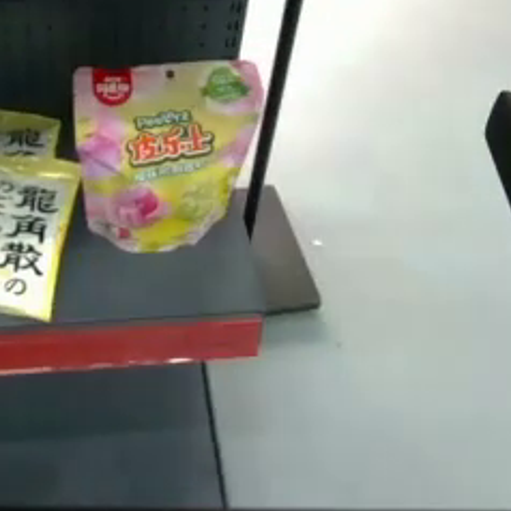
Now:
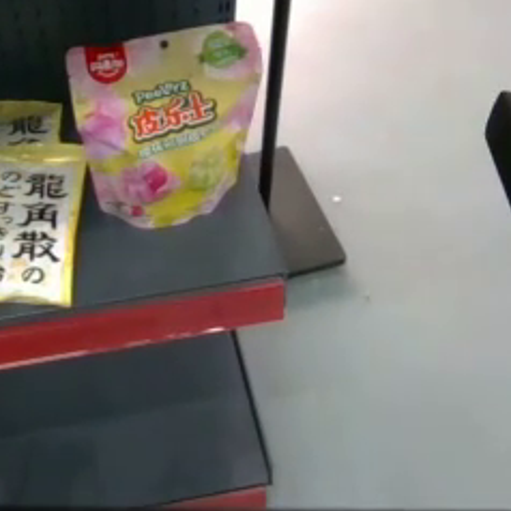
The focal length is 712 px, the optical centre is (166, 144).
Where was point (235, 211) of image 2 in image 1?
[219, 244]
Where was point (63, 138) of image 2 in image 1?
[58, 154]
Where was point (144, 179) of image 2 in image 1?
[136, 203]
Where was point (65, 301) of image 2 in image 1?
[45, 315]
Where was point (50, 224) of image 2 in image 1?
[37, 237]
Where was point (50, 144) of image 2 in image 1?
[45, 159]
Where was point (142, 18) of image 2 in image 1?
[149, 46]
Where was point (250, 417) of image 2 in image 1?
[211, 452]
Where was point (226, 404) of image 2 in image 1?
[189, 437]
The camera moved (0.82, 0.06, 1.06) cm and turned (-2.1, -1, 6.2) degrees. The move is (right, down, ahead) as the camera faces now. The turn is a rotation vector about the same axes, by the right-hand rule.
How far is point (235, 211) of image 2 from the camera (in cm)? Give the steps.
Match in image 1: (219, 244)
Lens distortion: small
With the camera's turn undone = (219, 244) rotated by (2.1, 1, -6.2) degrees = (240, 211)
Disparity in x = 240 - 235 = 5 px, too small to triangulate
Depth by eye ≈ 72.9 cm
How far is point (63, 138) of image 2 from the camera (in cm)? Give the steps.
Match in image 1: (58, 154)
Lens distortion: small
With the camera's turn undone = (58, 154) rotated by (2.1, 1, -6.2) degrees = (71, 139)
Disparity in x = 71 - 63 = 8 px, too small to triangulate
Depth by eye ≈ 80.3 cm
